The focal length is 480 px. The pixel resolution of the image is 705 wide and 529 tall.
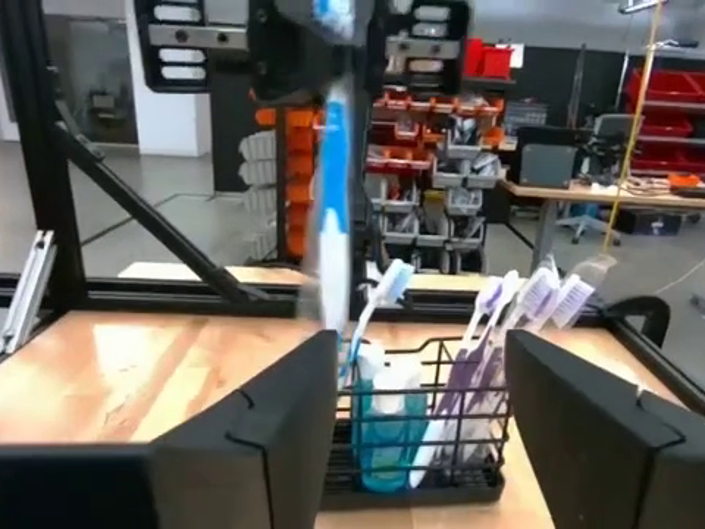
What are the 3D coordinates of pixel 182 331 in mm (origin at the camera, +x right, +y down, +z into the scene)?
(-208, 83, 593)

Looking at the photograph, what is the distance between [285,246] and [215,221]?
118.1cm

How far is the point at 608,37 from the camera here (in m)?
4.355

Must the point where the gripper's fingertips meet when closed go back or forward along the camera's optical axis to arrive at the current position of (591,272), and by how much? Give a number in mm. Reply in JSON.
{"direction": "forward", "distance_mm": 168}

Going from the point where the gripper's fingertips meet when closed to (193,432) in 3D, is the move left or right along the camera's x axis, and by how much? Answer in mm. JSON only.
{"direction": "left", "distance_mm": 36}

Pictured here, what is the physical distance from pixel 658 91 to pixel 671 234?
4.456ft

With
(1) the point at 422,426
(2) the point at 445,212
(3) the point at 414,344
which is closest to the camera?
(1) the point at 422,426

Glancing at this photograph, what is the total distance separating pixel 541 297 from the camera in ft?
0.935

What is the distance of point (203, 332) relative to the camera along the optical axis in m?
0.590

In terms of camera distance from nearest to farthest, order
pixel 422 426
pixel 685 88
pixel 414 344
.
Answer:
pixel 422 426, pixel 414 344, pixel 685 88

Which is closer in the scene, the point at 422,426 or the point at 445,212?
the point at 422,426

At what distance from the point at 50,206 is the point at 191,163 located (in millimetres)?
4786

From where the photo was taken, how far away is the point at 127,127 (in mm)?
5006

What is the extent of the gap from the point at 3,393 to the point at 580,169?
2.666 metres

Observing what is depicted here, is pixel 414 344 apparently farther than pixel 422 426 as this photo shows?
Yes

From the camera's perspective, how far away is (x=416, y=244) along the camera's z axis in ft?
7.805

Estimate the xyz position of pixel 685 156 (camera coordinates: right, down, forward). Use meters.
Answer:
(3.077, -0.998, 4.193)

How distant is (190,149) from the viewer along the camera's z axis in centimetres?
505.4

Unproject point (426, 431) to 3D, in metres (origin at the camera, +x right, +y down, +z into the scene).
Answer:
(0.053, 0.119, 0.335)

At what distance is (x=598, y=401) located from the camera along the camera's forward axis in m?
0.068

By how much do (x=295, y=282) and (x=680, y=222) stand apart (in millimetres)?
4872

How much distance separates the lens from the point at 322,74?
0.211m

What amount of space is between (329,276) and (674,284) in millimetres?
3637

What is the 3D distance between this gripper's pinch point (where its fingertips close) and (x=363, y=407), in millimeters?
232

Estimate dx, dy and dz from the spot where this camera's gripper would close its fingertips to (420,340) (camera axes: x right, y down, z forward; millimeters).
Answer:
(71, 77, 485)

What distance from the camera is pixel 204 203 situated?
4129mm
